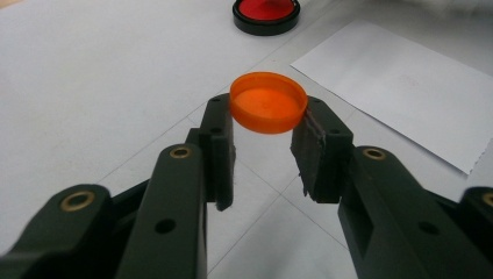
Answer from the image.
Input: Give the 3D distance separating the small orange cap near x=268, y=97 and the paper near x=420, y=91. (Unit: centimetres) Tell me briefly.
Output: Best guess: 15.0 cm.
Input: How wide do my fingers need to spread to hold the small orange cap, in centimetres? Tell me briefly.
Output: I'd say 3.2 cm.
Input: Can you see whether the small orange cap or the paper near x=420, y=91 is farther from the camera? Tell me briefly.
Output: My answer is the paper.
